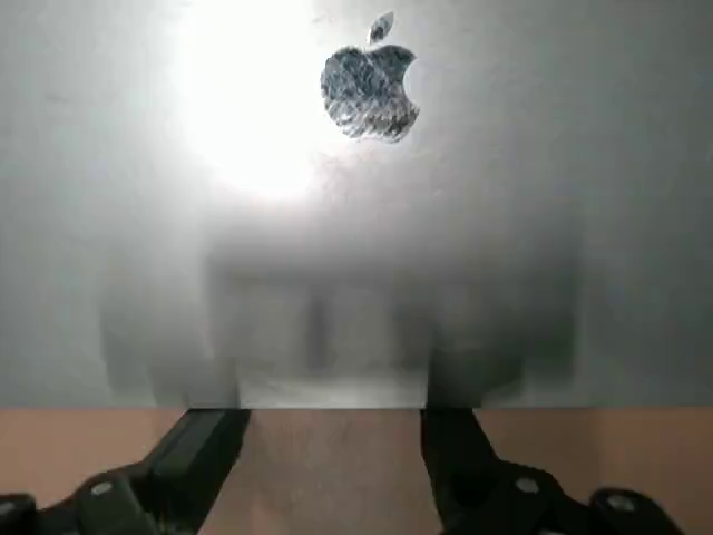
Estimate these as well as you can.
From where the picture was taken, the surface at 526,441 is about 0.15 m away.
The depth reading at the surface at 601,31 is 0.12 m.
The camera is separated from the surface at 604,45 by 0.12 m.
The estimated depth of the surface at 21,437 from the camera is 0.15 m.
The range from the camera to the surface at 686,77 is 0.12 m.
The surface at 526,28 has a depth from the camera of 0.12 m.
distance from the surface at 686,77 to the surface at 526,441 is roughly 0.12 m
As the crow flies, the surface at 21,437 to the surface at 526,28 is 0.21 m.
